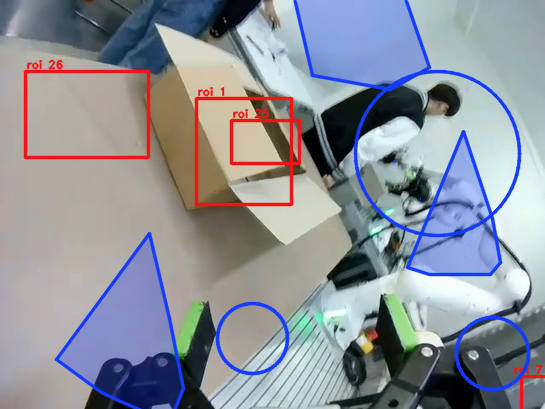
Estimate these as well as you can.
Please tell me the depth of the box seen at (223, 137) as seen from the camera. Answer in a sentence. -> The camera is 0.50 meters from the box seen at (223, 137).
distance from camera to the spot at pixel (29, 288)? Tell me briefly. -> Depth: 0.26 meters.
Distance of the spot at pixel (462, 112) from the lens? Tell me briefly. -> Depth: 2.61 meters.
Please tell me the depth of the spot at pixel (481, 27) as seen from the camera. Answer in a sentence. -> I'd estimate 1.95 meters.
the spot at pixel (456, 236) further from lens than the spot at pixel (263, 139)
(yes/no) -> yes
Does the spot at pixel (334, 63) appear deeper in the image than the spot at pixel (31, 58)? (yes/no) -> yes
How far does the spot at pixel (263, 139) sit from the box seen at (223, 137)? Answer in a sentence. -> It's about 0.09 meters.
